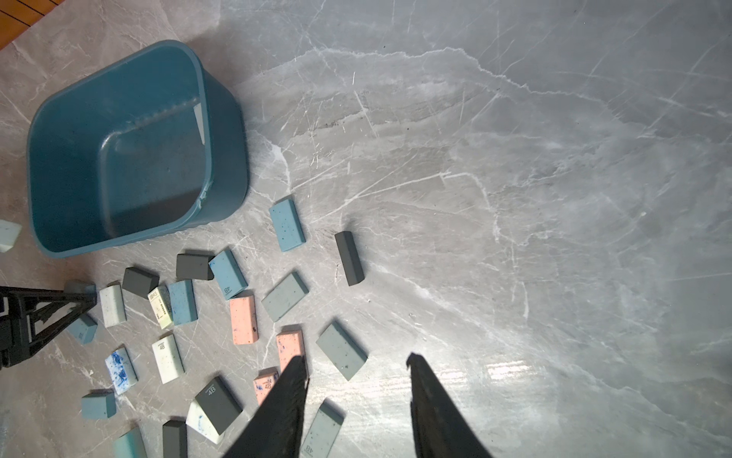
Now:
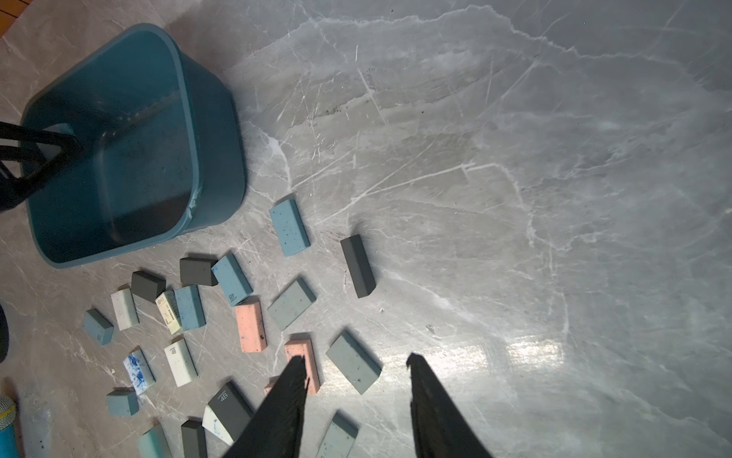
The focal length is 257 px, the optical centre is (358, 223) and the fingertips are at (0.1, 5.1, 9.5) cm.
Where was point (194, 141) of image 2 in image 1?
[209, 140]
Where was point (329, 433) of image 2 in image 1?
[316, 421]
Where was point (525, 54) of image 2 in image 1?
[490, 87]
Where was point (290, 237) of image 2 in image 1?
[287, 233]
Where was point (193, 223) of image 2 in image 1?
[200, 214]
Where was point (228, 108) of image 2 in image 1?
[237, 117]
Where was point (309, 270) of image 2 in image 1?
[303, 264]
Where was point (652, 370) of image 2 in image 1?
[595, 347]
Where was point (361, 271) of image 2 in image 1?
[353, 263]
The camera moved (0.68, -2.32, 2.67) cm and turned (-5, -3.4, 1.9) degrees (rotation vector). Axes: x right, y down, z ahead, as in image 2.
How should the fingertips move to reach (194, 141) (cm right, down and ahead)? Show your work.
Match in image 1: (209, 140)
Lens distortion: small
Without the rotation = (209, 140) rotated by (5, 3.4, -1.9) degrees = (221, 122)
Disparity in x = 221 - 194 = 27 px
Pixels from centre = 221 - 358 = -137 px
Depth = (focal length * move right - pixels from centre * move ahead) / disparity = (257 * 0.68 - (-137) * 2.67) / 27 = (174.76 - (-365.79)) / 27 = 540.55 / 27 = 20.0 cm
Right of the camera ≈ -12.7 cm
Down from the camera ≈ -6.0 cm
Offset = (right, down, depth) - fingertips = (-12.7, -6.0, 20.0) - (0.1, 5.1, 9.5) = (-12.8, -11.1, 10.5) cm
Between the fingers? no
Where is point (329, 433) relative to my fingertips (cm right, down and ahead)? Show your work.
Match in image 1: (316, 421)
Lens distortion: small
Without the rotation = (316, 421) rotated by (5, 3.4, -1.9) degrees = (339, 387)
Disparity in y = 387 - 433 = -46 px
Pixels from centre = 387 - 223 = 164 px
Depth = (focal length * move down - pixels from centre * move ahead) / disparity = (257 * (-2.32) - 164 * 2.67) / (-46) = (-596.24 - 437.88) / (-46) = -1034.12 / (-46) = 22.5 cm
Right of the camera ≈ -2.5 cm
Down from the camera ≈ 17.2 cm
Offset = (right, down, depth) - fingertips = (-2.5, 17.2, 22.5) - (0.1, 5.1, 9.5) = (-2.6, 12.1, 13.0) cm
Between the fingers? no
